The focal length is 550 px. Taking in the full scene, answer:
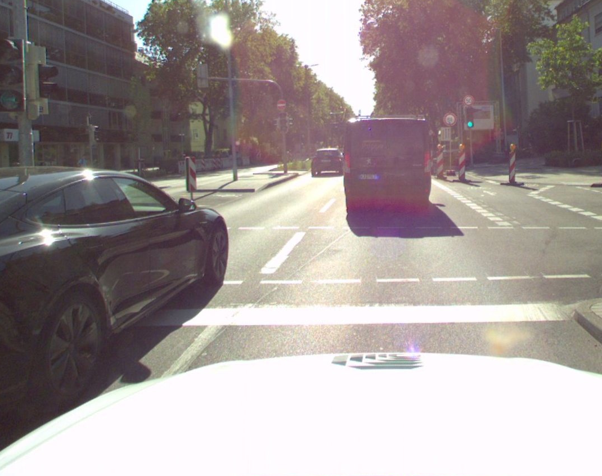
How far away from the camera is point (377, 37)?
47298mm

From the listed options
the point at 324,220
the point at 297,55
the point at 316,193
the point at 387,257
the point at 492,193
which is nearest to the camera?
the point at 387,257

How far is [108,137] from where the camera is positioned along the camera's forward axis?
186 feet

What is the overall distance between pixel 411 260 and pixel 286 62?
2820 inches

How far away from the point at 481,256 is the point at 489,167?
2285 centimetres

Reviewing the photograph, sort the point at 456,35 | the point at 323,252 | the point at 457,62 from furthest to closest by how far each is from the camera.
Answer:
the point at 456,35
the point at 457,62
the point at 323,252

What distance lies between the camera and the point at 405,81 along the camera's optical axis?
47.3 m

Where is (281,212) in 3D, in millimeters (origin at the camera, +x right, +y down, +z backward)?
(-384, -617, -13110)

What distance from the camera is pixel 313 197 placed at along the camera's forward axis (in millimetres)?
16720

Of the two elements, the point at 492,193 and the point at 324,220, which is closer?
the point at 324,220

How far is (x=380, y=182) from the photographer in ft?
39.7

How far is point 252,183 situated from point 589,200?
1274 centimetres

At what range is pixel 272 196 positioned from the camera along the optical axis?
1762cm

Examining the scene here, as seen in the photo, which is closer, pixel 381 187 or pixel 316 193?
pixel 381 187

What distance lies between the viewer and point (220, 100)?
193ft

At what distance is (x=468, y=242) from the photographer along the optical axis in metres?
8.45

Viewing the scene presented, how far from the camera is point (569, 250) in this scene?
24.9 ft

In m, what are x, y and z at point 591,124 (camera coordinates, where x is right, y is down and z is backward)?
(19.52, -7.29, -33.75)

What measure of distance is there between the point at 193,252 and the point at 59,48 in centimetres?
4903

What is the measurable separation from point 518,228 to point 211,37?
4788cm

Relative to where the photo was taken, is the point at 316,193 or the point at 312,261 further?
the point at 316,193

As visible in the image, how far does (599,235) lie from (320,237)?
4.69 metres

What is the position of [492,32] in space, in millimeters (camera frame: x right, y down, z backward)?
(17962, -18715, -47129)
